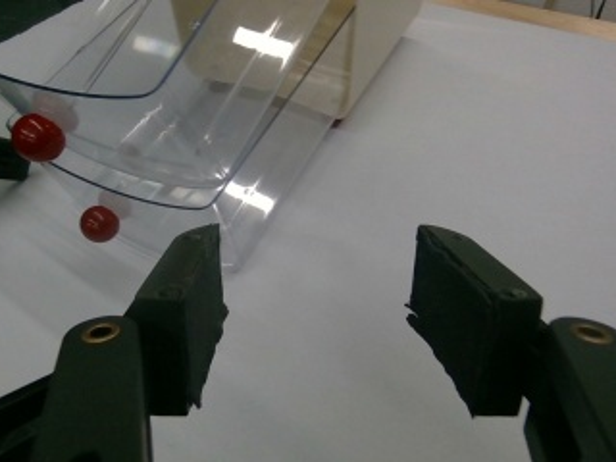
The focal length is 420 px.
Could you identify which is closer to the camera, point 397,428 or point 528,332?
point 528,332

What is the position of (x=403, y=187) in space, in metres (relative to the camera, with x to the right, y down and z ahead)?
(0.055, -0.025, 0.246)

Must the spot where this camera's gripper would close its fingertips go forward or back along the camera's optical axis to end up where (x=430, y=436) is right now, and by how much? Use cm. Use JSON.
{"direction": "forward", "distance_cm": 5.1}

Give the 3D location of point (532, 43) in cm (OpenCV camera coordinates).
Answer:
(18.1, -15.2, 34.7)

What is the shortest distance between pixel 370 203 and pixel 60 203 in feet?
0.598

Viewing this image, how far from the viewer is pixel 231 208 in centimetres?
23.5

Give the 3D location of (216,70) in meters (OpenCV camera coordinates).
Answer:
(-0.069, -0.122, 0.312)

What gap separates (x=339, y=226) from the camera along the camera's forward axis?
0.228 meters

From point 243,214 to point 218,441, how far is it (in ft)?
0.381

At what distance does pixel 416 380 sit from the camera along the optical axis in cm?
17.7

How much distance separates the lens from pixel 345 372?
0.585 feet

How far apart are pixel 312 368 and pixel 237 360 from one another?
3.3 cm

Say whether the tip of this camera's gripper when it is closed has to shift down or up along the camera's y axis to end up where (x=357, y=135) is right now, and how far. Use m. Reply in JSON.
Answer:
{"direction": "up", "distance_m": 0.069}

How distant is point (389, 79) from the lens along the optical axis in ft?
1.040

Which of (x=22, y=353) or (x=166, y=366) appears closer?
(x=166, y=366)

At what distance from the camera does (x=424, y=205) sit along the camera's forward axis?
23.8cm

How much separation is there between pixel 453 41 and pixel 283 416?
12.70 inches

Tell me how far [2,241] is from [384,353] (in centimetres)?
21.2

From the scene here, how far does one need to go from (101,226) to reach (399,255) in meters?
0.144

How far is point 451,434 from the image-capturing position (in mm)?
164

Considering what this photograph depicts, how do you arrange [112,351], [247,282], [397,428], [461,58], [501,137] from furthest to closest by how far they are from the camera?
[461,58] > [501,137] > [247,282] > [397,428] > [112,351]

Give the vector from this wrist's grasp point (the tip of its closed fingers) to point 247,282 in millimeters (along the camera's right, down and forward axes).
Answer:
(-32, 19, 93)

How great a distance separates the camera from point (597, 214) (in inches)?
9.17

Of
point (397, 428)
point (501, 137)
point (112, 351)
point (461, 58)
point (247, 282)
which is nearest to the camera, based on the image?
point (112, 351)

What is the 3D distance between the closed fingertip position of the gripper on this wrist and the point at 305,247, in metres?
0.107

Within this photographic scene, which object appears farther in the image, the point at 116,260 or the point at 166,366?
the point at 116,260

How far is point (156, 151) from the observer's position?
267 millimetres
